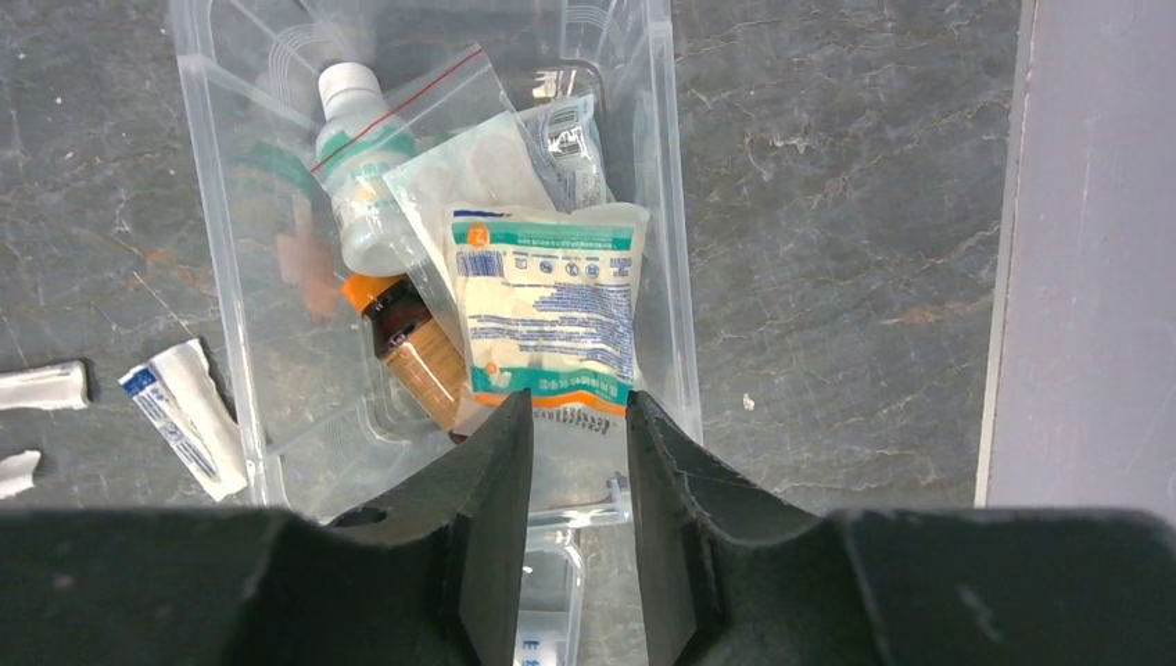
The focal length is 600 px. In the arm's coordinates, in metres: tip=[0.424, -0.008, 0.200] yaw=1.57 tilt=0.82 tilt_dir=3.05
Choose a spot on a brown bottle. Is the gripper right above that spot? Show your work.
Brown bottle: pixel (413, 347)
Where the gripper would land: (552, 339)
Error right in the picture: about -0.068 m
Error up in the picture: about 0.001 m
Picture right, in the arm's axes = (cos(yaw), sin(yaw)) = (cos(1.57), sin(1.57)) = (0.001, 1.000)
Picture up, in the arm's axes = (-sin(yaw), cos(yaw)) = (-1.000, 0.001)
Move = error right * picture right + error up * picture up = -0.068 * (0.001, 1.000) + 0.001 * (-1.000, 0.001) = (-0.001, -0.068) m
Target = tip + move = (0.424, -0.008) + (-0.001, -0.068) = (0.423, -0.076) m
Length of the move = sqrt((-0.001)^2 + (-0.068)^2) = 0.068 m
Lined up (within 0.02 m)? 0.068 >= 0.02, so no
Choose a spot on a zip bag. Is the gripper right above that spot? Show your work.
Zip bag: pixel (354, 153)
Where the gripper would land: (552, 339)
Error right in the picture: about -0.089 m
Error up in the picture: about 0.089 m
Picture right, in the arm's axes = (cos(yaw), sin(yaw)) = (cos(1.57), sin(1.57)) = (0.001, 1.000)
Picture up, in the arm's axes = (-sin(yaw), cos(yaw)) = (-1.000, 0.001)
Move = error right * picture right + error up * picture up = -0.089 * (0.001, 1.000) + 0.089 * (-1.000, 0.001) = (-0.089, -0.089) m
Target = tip + move = (0.424, -0.008) + (-0.089, -0.089) = (0.335, -0.097) m
Length of the move = sqrt((-0.089)^2 + (-0.089)^2) = 0.126 m
Lined up (within 0.02 m)? 0.126 >= 0.02, so no
